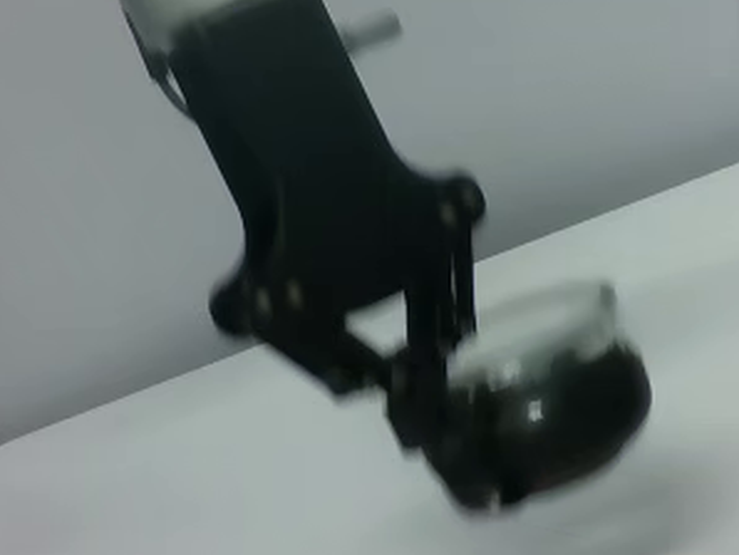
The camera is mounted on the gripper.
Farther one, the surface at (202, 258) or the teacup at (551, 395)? surface at (202, 258)
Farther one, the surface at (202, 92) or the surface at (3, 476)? surface at (3, 476)
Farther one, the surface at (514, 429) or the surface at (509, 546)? surface at (509, 546)
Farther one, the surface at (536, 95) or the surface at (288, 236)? surface at (536, 95)
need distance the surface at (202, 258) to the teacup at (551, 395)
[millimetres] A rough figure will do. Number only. 432
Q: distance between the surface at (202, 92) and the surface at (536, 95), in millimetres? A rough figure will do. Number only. 481
